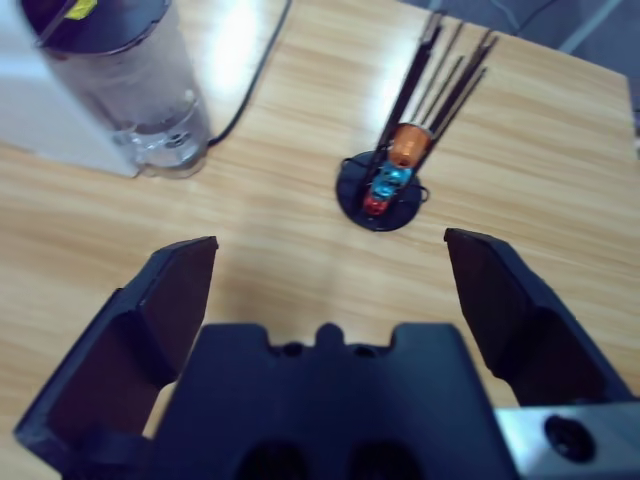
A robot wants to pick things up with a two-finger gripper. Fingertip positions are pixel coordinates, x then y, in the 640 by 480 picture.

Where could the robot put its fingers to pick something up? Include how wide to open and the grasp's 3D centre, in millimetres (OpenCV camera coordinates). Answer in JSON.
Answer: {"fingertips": [[391, 74], [461, 117]], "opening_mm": 66, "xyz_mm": [78, -127, 237]}

